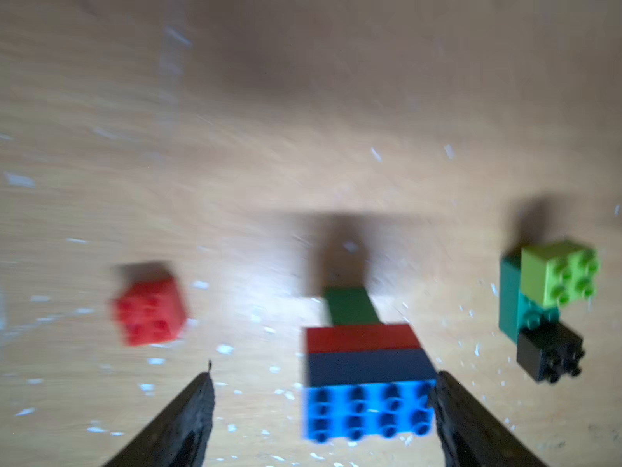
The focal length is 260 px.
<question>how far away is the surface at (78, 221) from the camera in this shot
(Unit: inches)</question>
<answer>6.1 in</answer>
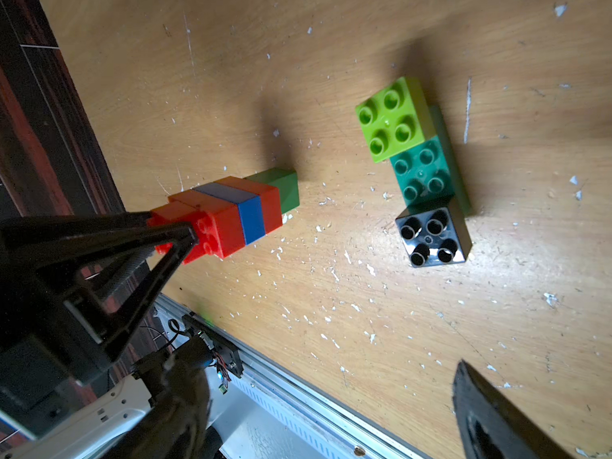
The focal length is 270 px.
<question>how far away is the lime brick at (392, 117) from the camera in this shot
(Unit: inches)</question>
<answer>5.4 in</answer>
